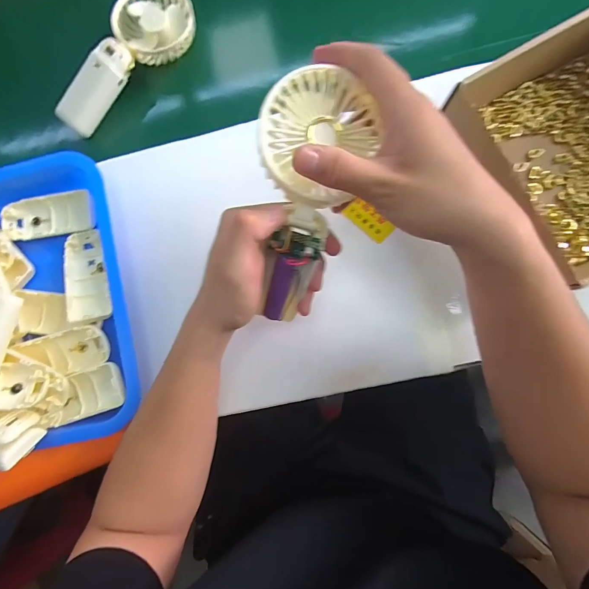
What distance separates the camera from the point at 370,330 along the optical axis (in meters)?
0.364

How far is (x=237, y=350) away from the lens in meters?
0.350

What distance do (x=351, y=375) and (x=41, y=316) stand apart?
354 mm

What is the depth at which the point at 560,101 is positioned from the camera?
36.7 centimetres

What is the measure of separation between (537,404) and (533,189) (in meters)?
0.223

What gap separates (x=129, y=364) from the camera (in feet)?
1.071

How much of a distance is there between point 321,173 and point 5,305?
1.058ft

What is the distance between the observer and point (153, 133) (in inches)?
19.91

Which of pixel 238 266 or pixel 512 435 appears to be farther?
pixel 512 435

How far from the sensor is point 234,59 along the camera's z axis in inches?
56.21

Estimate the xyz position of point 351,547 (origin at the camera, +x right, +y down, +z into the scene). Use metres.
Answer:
(0.050, 0.224, 0.283)

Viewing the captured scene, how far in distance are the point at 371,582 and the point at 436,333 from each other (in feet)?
0.744

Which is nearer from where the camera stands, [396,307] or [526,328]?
[526,328]

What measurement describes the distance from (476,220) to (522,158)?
0.709 ft

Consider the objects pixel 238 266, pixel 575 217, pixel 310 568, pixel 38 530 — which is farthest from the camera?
pixel 38 530

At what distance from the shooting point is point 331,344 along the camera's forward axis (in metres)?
0.367

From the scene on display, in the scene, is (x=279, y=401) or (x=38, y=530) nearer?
(x=279, y=401)

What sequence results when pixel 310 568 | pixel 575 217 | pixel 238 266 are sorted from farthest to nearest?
1. pixel 575 217
2. pixel 310 568
3. pixel 238 266

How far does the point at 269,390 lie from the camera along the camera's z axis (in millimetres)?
351

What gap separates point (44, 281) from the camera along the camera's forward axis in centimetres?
38.2

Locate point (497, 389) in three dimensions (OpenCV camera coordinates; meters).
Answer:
(0.169, 0.081, 0.284)

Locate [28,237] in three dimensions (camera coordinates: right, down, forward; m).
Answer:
(-0.303, -0.064, 0.363)

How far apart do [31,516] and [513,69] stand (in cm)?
101.9
